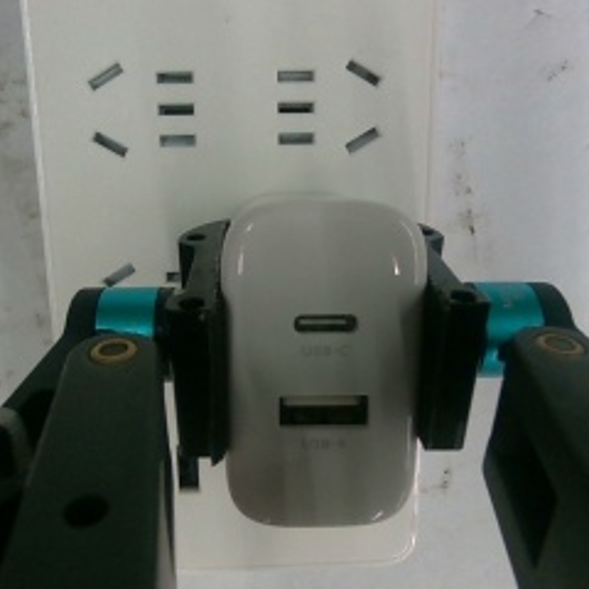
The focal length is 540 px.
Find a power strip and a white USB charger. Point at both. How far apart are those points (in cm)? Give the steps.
Power strip: at (231, 111), depth ≈ 11.1 cm
White USB charger: at (322, 357), depth ≈ 9.1 cm
Gap across the image ≈ 5.1 cm
Depth gap = 11.1 - 9.1 = 2.0 cm
Total distance = √(gap across the image² + depth gap²) = √(5.1² + 2.0²) = 5.5 cm
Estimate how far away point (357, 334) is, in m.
0.090
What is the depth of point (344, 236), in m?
0.089
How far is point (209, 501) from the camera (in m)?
0.129
